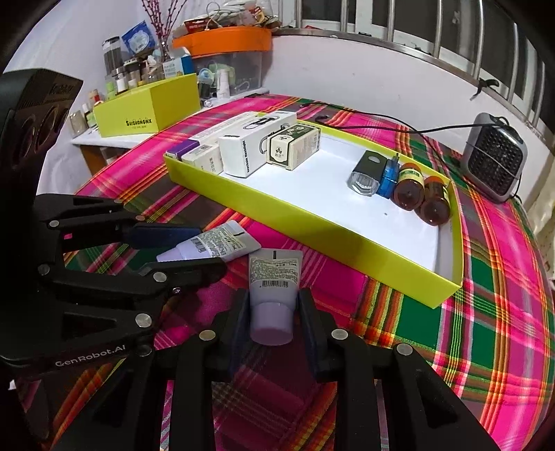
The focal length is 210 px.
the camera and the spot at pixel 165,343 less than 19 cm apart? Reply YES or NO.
YES
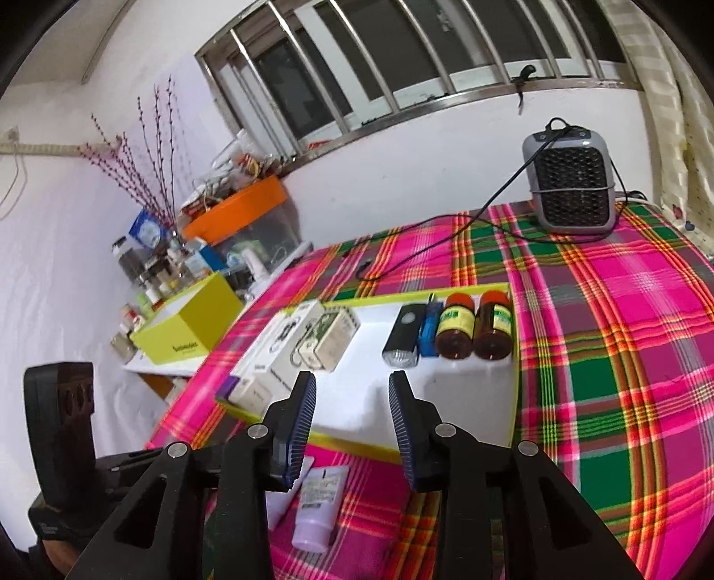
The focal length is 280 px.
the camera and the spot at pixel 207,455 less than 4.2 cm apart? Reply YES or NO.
NO
